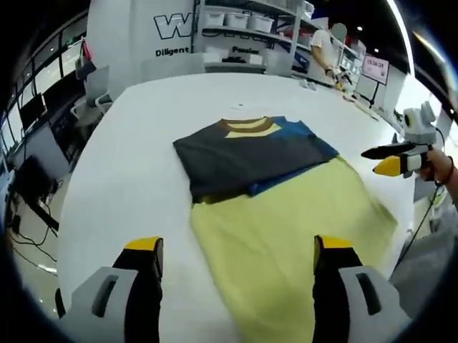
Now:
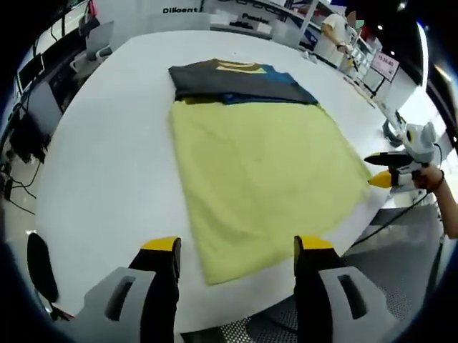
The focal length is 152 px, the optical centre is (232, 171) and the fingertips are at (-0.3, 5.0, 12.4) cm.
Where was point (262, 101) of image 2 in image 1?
[287, 179]
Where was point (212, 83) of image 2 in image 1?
[229, 167]
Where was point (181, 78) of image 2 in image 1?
[192, 162]
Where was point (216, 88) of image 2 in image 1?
[237, 179]
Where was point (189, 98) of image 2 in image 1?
[209, 197]
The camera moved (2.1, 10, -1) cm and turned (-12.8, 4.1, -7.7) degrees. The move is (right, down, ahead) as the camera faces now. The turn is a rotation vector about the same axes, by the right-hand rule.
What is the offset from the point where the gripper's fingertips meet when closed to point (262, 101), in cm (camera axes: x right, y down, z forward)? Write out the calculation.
In image 1: (287, 179)
Lens distortion: too large to triangulate
Depth by eye ~ 26.0 cm
Right of the camera ~ 5.7 cm
Down from the camera ~ -13.1 cm
Offset = (right, down, depth) - fingertips = (5.7, -13.1, 26.0) - (-0.3, 5.0, 12.4) = (6.0, -18.1, 13.6) cm
Would the fingertips close on that exact spot? no
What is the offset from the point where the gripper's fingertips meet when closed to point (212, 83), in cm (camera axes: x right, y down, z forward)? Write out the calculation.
In image 1: (229, 167)
Lens distortion: too large to triangulate
Depth by eye ~ 24.4 cm
Right of the camera ~ -3.8 cm
Down from the camera ~ -16.3 cm
Offset = (right, down, depth) - fingertips = (-3.8, -16.3, 24.4) - (-0.3, 5.0, 12.4) = (-3.5, -21.3, 12.0) cm
Would the fingertips close on that exact spot? no
